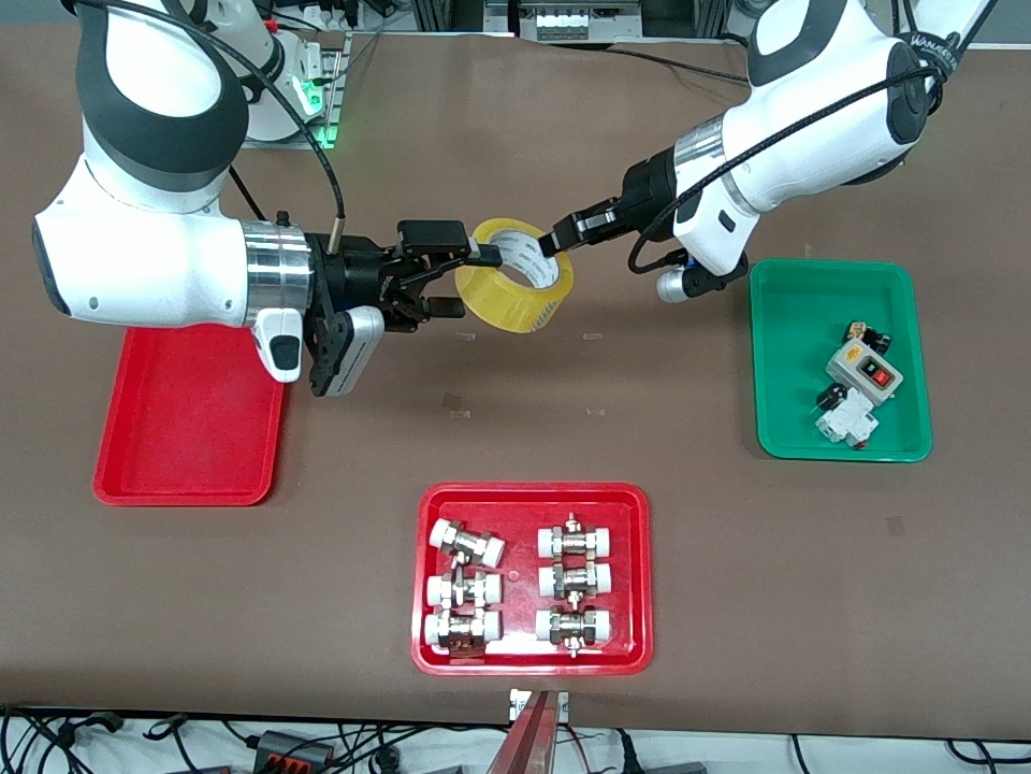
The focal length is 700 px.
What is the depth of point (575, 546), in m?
0.998
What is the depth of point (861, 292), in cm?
116.7
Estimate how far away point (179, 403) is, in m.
1.109
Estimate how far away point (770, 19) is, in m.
0.549
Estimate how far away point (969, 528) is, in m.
1.044
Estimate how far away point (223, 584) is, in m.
1.024
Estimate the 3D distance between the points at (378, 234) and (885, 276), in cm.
85.9
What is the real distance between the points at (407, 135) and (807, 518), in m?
0.946
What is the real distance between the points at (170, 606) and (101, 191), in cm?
71.0
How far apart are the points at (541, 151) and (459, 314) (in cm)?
64.2
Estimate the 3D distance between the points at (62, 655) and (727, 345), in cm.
108.5
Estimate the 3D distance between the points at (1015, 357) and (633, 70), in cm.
82.7
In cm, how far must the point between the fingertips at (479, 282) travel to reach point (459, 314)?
4.6
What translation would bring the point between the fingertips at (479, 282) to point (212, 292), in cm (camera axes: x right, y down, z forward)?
-18.4, 3.3, -16.6
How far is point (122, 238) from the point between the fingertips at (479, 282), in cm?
30.5
